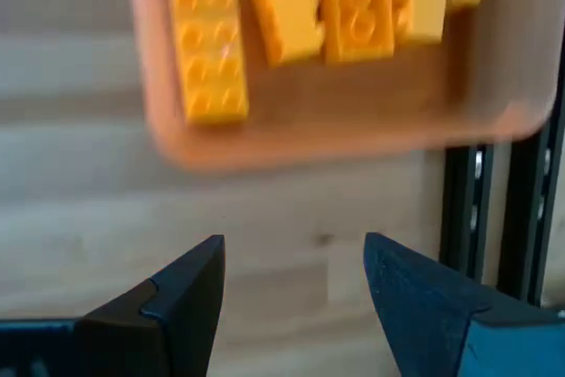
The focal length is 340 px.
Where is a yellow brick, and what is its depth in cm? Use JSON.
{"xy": [358, 19], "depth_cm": 16.8}
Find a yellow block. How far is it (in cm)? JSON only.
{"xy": [293, 31], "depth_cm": 17.0}
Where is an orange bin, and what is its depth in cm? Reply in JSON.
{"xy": [460, 92], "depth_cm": 21.8}
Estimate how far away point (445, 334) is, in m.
0.07
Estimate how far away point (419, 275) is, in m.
0.07
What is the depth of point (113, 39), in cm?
17.7
